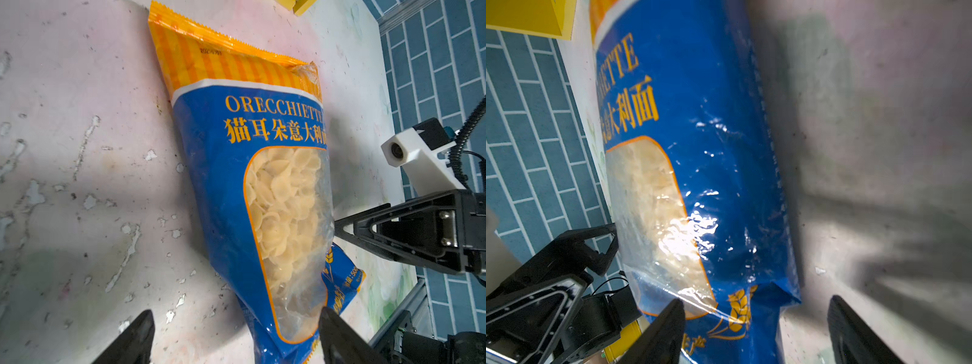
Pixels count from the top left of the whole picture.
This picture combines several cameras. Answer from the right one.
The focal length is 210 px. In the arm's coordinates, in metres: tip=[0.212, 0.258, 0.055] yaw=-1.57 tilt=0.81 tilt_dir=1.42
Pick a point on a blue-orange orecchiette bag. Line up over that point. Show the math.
Blue-orange orecchiette bag: pixel (714, 157)
Going straight down, the gripper lands at: (752, 305)
Offset right in the picture: about -0.018 m
Offset up in the picture: about 0.063 m
Picture right, in the arm's axes = (cos(yaw), sin(yaw)) = (cos(-1.57), sin(-1.57)) = (0.001, -1.000)
Picture up, in the arm's axes = (-sin(yaw), cos(yaw)) = (1.000, 0.001)
Move = offset right * picture right + offset up * picture up = -0.018 * (0.001, -1.000) + 0.063 * (1.000, 0.001) = (0.063, 0.018) m
New position = tip + move = (0.212, 0.258) + (0.063, 0.018) = (0.275, 0.276) m
Distance to move = sqrt(0.063^2 + 0.018^2) = 0.066 m
Lined up already (within 0.02 m)? 0.066 >= 0.02, so no
